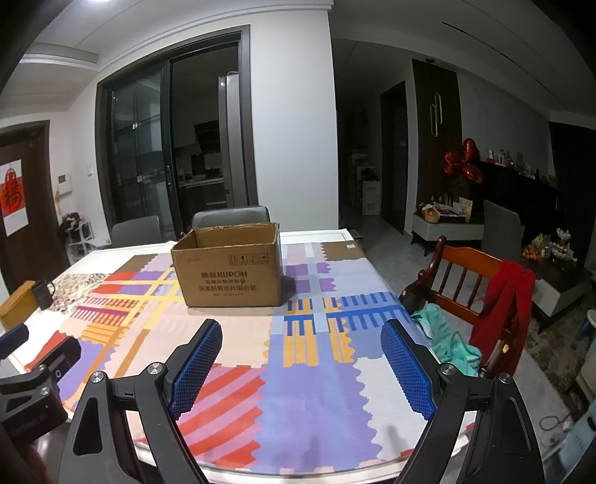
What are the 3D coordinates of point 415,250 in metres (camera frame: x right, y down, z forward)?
(1.313, -0.067, 2.422)

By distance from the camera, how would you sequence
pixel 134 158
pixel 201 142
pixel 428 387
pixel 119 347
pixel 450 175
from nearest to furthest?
pixel 428 387, pixel 119 347, pixel 134 158, pixel 450 175, pixel 201 142

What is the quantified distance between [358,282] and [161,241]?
39.02 inches

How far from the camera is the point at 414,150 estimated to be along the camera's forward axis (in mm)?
2261

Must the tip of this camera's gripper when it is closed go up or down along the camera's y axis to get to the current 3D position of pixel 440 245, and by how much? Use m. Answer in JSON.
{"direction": "up", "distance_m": 0.073}

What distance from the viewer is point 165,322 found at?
443 millimetres

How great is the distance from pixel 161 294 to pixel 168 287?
0.136 feet

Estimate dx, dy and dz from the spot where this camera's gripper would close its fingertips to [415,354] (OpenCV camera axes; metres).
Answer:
(0.046, 0.004, -0.049)

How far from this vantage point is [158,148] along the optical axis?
150.3cm

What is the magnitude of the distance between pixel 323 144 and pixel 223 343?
1.470 metres

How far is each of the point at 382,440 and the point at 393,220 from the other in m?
3.374

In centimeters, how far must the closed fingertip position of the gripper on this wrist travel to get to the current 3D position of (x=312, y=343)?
29.4

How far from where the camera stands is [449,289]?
1668 mm

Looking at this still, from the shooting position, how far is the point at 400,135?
2.619m

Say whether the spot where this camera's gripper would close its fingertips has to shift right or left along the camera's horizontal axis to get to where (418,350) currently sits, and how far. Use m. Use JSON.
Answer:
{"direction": "right", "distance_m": 0.048}

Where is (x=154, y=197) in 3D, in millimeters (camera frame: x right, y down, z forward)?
(-1292, -517, 1684)

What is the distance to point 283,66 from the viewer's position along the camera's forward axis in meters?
1.208

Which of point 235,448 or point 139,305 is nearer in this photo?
point 235,448

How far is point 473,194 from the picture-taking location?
83.83 inches

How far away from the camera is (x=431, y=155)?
213.9 cm

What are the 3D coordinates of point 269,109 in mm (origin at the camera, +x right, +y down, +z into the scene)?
(-219, -1020, 1352)

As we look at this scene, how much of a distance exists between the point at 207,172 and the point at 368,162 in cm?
284.7

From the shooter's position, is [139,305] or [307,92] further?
[307,92]

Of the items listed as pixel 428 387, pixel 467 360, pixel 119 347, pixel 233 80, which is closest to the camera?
pixel 428 387

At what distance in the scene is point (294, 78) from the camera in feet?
4.115

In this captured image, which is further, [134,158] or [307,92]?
[134,158]

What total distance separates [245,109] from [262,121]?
16.5 centimetres
